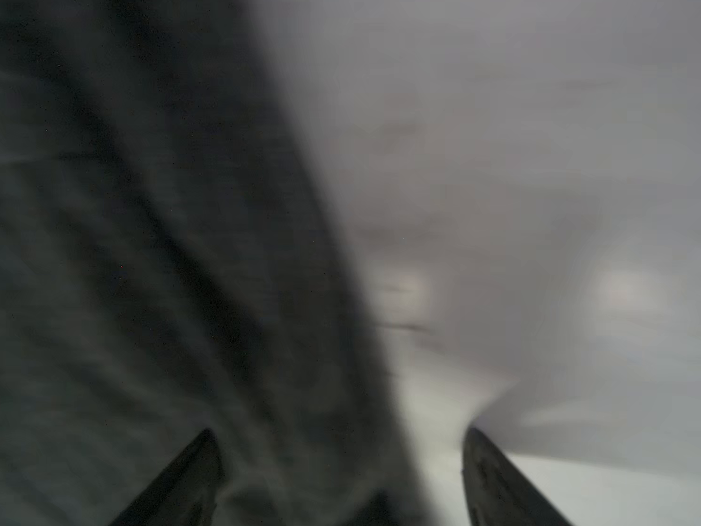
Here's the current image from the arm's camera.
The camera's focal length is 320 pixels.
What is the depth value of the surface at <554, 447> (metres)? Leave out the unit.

0.089

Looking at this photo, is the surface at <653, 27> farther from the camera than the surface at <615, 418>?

no

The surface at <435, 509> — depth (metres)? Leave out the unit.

0.119

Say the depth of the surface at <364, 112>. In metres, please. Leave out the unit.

0.062

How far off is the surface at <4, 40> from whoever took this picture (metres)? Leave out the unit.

0.063

